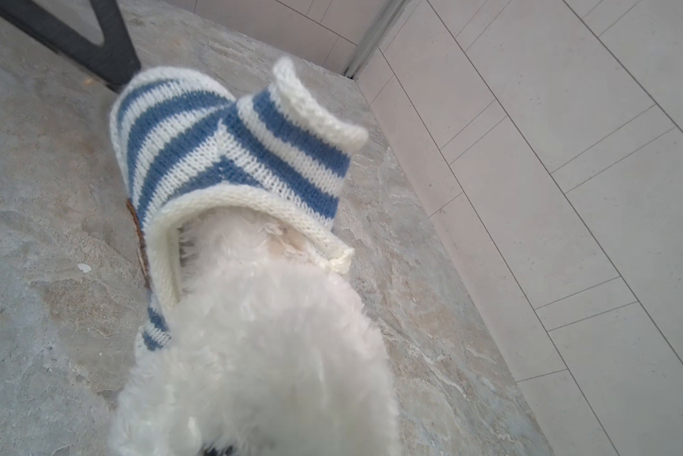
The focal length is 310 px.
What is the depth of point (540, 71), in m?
0.507
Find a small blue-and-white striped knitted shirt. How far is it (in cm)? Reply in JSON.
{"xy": [260, 151], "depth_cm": 10.3}
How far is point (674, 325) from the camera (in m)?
0.418
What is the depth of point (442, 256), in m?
0.589
